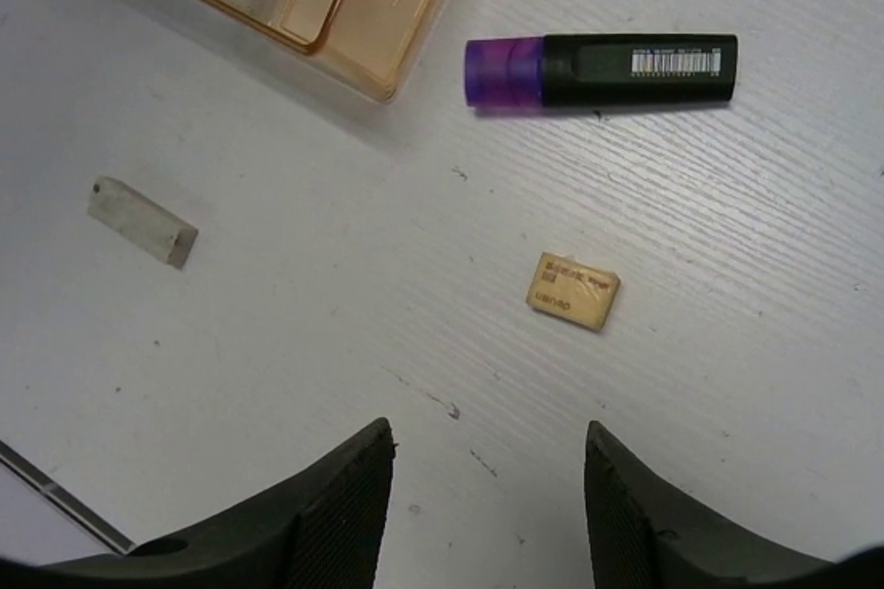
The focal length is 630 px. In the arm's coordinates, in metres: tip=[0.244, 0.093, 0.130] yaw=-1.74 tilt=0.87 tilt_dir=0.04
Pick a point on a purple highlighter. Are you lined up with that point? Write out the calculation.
Purple highlighter: pixel (583, 69)
Where the gripper would land if it went straight down: (567, 390)
Offset right in the image: about 0.008 m
Offset up in the image: about 0.126 m
Image right, in the arm's axes = (cos(yaw), sin(yaw)) = (cos(-1.74), sin(-1.74)) = (-0.168, -0.986)
Image up, in the arm's axes = (-sin(yaw), cos(yaw)) = (0.986, -0.168)
Move = offset right * image right + offset up * image up = 0.008 * (-0.168, -0.986) + 0.126 * (0.986, -0.168) = (0.123, -0.029) m
New position = tip + move = (0.244, 0.093) + (0.123, -0.029) = (0.367, 0.064) m
Distance to move = sqrt(0.123^2 + (-0.029)^2) = 0.126 m
Lined up (within 0.02 m)? 0.126 >= 0.02, so no
